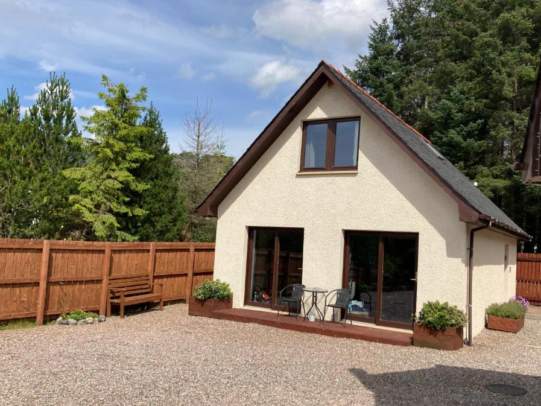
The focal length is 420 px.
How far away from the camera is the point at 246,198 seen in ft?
39.8

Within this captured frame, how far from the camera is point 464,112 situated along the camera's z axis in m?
27.1

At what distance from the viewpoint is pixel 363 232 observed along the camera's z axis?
10.6 meters

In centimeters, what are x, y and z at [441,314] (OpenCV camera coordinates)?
(360, 234, 882)

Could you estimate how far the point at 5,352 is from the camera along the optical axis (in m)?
7.47

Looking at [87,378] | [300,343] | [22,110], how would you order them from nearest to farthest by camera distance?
[87,378], [300,343], [22,110]

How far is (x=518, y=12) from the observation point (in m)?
26.9

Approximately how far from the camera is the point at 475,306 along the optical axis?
1016 cm

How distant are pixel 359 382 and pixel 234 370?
2.04 m

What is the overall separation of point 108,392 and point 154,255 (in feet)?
23.5

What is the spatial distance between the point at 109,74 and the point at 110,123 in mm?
2066

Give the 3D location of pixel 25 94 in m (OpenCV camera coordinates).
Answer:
(-8.74, -3.87, 14.86)

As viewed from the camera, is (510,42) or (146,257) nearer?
(146,257)

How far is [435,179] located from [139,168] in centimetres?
1290

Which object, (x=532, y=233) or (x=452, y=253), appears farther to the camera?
(x=532, y=233)

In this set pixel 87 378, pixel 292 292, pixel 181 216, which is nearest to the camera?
pixel 87 378

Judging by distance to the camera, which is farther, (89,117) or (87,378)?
(89,117)

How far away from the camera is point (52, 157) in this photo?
48.5 feet

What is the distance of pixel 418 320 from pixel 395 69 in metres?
25.8

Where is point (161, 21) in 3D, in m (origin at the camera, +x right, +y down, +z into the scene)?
(-3.42, -5.68, 13.15)

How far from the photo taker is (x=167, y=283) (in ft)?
43.2

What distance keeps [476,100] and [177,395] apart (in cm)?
2833

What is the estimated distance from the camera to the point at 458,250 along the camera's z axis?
9179mm
